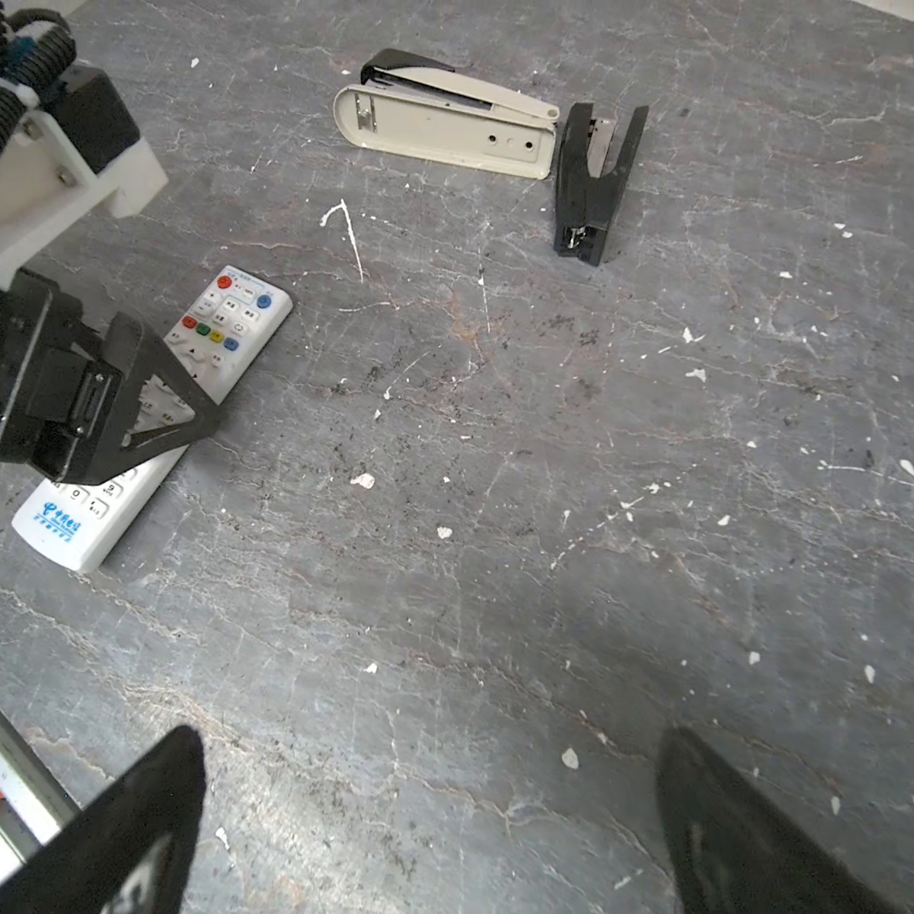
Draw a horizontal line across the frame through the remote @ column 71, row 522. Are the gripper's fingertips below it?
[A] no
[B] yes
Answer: [B] yes
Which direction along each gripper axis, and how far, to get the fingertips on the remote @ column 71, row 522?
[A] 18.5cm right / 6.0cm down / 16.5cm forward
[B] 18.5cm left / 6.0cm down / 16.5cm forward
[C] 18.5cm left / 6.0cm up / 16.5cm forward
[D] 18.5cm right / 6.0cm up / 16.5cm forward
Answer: [B] 18.5cm left / 6.0cm down / 16.5cm forward
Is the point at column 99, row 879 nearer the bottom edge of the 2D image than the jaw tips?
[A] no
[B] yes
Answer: [B] yes
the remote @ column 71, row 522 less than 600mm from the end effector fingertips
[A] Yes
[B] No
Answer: [A] Yes
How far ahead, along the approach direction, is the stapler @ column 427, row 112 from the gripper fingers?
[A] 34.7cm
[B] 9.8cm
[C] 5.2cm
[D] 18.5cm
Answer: [A] 34.7cm
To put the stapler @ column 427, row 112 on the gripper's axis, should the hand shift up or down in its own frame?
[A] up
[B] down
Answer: [A] up
